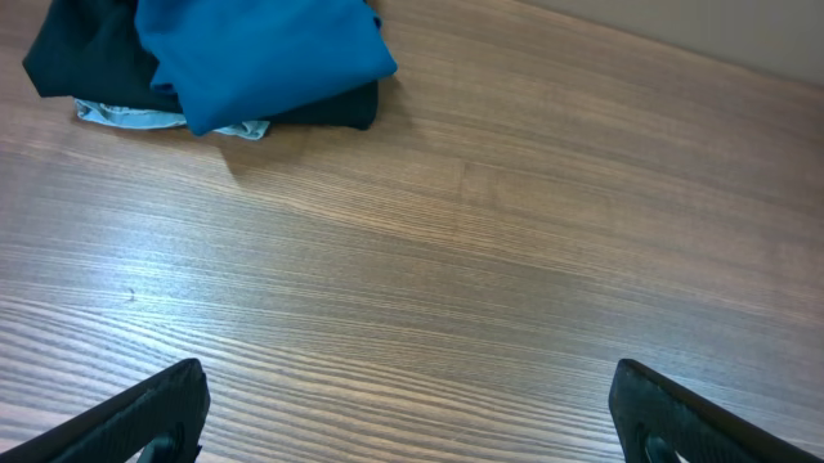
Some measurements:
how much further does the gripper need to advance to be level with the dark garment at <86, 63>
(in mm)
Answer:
Approximately 293 mm.
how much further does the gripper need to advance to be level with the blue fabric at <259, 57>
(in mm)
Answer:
Approximately 282 mm.
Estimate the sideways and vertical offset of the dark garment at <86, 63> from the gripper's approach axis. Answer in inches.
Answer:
Move 10.5 in to the left and 1.9 in up.
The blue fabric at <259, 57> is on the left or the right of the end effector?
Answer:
My answer: left.
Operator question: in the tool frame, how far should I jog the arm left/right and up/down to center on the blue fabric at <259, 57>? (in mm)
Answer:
In gripper coordinates, pointing the fingers straight at the blue fabric at <259, 57> calls for a shift of 120 mm to the left and 52 mm up.
